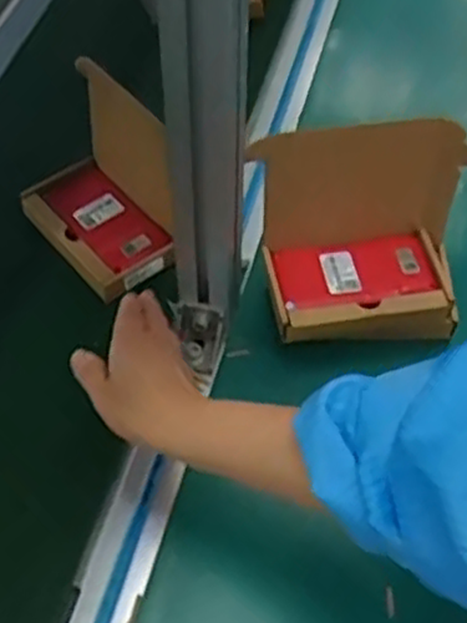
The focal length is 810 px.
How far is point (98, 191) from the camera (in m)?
0.62
